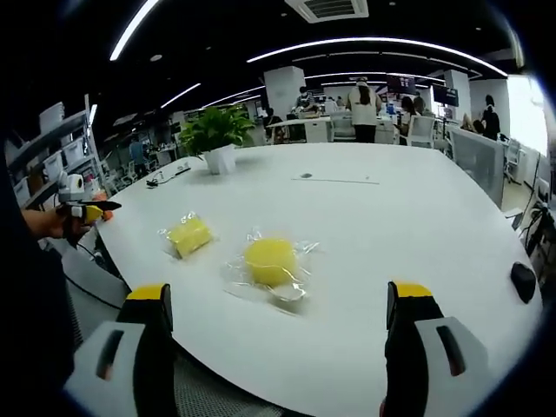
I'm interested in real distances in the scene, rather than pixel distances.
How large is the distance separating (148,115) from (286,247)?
685.0 cm

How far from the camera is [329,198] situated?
0.48 metres

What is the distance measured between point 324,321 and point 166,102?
669.2 centimetres

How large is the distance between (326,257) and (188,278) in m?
0.26

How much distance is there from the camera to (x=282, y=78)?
481.6 cm

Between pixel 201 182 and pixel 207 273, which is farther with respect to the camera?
pixel 201 182

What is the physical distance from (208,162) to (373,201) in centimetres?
74.6

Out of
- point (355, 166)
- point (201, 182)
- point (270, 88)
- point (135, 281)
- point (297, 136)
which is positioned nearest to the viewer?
point (135, 281)

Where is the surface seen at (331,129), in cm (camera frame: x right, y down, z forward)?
(94.5, -138.3, 301.7)

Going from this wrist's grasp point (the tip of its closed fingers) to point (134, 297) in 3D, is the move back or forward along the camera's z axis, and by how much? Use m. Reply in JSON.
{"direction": "back", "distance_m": 0.056}

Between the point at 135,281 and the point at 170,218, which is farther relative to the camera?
the point at 170,218

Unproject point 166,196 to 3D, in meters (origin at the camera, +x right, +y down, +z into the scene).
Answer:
(-0.528, -0.040, 0.740)

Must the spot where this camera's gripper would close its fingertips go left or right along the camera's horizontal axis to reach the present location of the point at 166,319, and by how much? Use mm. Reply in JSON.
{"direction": "left", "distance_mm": 76}

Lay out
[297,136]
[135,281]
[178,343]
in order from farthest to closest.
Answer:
[297,136]
[135,281]
[178,343]

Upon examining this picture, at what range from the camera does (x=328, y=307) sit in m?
0.22

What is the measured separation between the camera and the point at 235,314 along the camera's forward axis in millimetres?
227

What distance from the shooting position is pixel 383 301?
0.657 ft

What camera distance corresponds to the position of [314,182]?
0.58 m

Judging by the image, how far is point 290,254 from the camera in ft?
0.88

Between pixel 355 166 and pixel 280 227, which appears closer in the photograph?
pixel 280 227

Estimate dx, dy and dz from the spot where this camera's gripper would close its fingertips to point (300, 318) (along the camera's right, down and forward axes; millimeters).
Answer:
(17, 96, 83)

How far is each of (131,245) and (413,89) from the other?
3877mm

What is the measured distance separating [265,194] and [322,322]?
1.391ft

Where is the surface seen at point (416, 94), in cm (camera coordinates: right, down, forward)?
(243.1, -196.8, 208.6)

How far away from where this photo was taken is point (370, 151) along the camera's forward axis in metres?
0.81

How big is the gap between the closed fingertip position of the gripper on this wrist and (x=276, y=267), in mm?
133

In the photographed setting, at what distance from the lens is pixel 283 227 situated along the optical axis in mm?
400
